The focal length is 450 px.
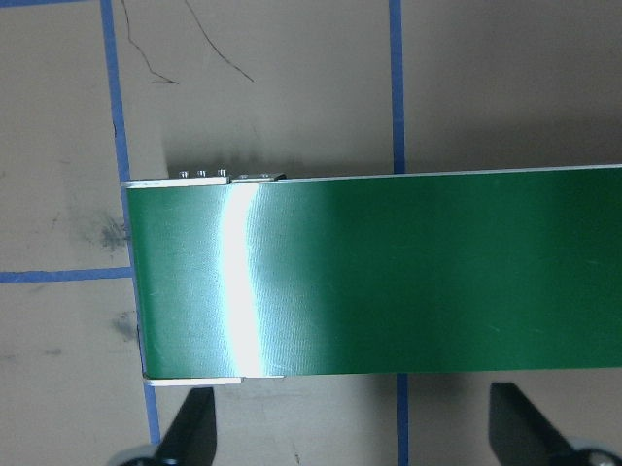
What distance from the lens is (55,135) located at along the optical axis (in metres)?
0.400

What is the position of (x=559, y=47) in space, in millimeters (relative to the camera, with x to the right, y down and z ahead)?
(202, -154, 371)

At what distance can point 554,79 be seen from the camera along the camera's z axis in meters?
0.375

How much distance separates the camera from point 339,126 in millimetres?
389

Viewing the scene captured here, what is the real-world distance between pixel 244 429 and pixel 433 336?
218 millimetres

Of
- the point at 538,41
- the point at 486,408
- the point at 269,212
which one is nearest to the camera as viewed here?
the point at 269,212

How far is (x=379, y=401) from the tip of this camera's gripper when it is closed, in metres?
0.290

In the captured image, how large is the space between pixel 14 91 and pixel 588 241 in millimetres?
490

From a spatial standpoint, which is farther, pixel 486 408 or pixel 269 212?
pixel 486 408

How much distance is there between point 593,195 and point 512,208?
59mm

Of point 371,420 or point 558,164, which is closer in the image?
point 558,164

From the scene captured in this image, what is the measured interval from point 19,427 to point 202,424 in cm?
43.5

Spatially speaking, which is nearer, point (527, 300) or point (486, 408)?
point (527, 300)

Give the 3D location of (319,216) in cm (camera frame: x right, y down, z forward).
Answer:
(0.3, -1.2, 33.3)

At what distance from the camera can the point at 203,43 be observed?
0.383m

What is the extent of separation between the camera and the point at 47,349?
0.433 m

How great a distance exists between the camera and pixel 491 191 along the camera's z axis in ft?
1.070

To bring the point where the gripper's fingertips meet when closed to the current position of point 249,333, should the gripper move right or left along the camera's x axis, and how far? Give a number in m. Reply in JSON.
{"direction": "left", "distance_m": 0.063}

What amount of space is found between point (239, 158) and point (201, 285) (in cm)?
12.0

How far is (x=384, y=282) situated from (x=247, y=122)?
0.181 m

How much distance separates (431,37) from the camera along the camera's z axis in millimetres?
374

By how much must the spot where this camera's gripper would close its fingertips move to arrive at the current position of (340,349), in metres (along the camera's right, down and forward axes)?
(0.008, 0.032, 0.184)

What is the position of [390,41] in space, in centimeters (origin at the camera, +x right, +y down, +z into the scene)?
(6.3, -16.0, 37.6)

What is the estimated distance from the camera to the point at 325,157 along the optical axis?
1.290 ft

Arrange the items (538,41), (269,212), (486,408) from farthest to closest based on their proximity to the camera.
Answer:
(486,408)
(538,41)
(269,212)

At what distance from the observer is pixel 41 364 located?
1.429 ft

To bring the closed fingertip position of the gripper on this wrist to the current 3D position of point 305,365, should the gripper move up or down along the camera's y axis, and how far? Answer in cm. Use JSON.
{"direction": "down", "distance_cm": 4.5}
